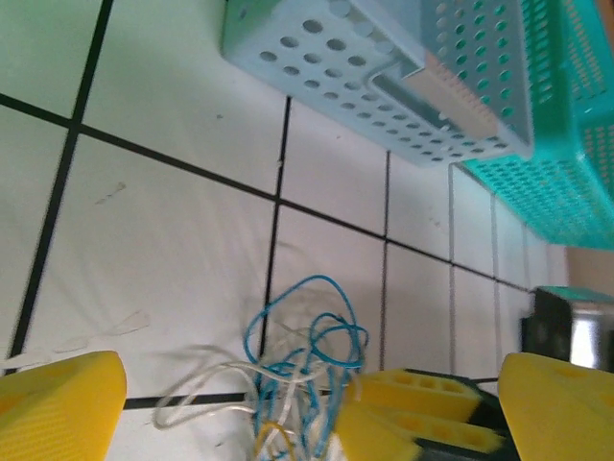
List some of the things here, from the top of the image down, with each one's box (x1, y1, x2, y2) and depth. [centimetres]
1. turquoise plastic basket: [465, 0, 614, 250]; 35.6 cm
2. light blue plastic basket: [223, 0, 533, 166]; 18.0 cm
3. blue string: [243, 275, 368, 458]; 21.6 cm
4. black and silver object: [521, 286, 614, 373]; 14.7 cm
5. white string: [153, 319, 341, 461]; 19.2 cm
6. yellow plastic part: [345, 370, 481, 423]; 17.9 cm
7. yellow plastic part: [335, 402, 421, 461]; 15.2 cm
8. yellow plastic part: [365, 406, 504, 453]; 15.3 cm

